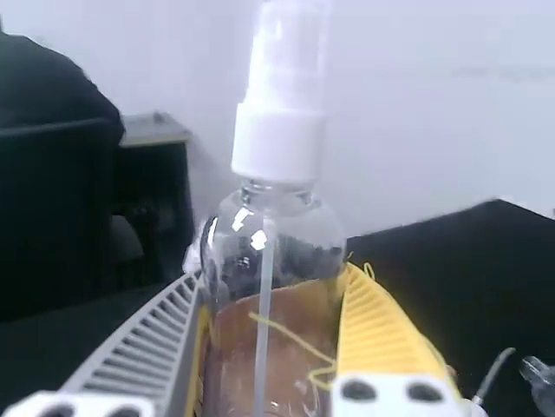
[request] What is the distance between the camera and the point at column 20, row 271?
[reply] About 22.0 in
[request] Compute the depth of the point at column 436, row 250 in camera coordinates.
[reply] About 22.8 in
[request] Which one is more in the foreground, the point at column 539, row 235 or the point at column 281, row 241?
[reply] The point at column 281, row 241
